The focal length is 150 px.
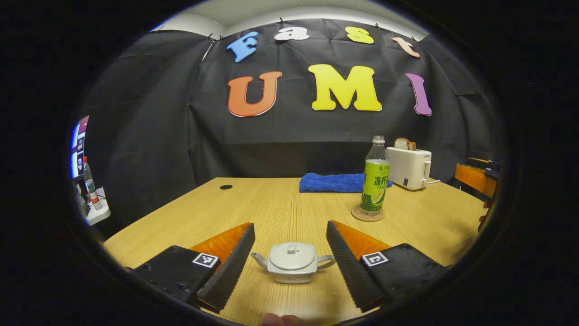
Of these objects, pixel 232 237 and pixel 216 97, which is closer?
pixel 232 237

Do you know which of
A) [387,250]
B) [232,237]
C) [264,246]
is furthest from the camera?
[264,246]

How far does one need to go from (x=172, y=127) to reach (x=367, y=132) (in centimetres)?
100.4

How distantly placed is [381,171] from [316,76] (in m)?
0.61

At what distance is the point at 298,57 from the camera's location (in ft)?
1.88

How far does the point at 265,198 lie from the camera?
1.463ft

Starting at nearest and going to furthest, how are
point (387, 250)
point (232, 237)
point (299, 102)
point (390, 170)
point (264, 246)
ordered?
point (387, 250), point (232, 237), point (264, 246), point (390, 170), point (299, 102)

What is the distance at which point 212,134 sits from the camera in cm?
69.6

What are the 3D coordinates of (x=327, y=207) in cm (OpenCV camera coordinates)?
(10.3, 12.4, 36.5)

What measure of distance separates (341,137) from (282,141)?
0.27 m

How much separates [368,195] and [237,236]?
278 millimetres

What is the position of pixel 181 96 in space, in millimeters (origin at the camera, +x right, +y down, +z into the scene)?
(-643, -477, 576)

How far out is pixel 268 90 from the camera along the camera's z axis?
2.091 feet

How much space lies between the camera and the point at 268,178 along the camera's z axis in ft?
2.24

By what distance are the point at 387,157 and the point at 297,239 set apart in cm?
26.3

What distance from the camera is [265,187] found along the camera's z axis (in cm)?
55.3

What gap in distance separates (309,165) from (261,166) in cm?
23.5

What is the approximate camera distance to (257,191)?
51.0 centimetres

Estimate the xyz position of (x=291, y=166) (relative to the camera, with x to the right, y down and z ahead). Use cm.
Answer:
(1.0, -0.1, 67.5)

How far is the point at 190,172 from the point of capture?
27.99 inches

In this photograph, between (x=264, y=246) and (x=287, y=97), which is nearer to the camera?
(x=264, y=246)

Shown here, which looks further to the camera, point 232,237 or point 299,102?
point 299,102

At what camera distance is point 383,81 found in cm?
48.4
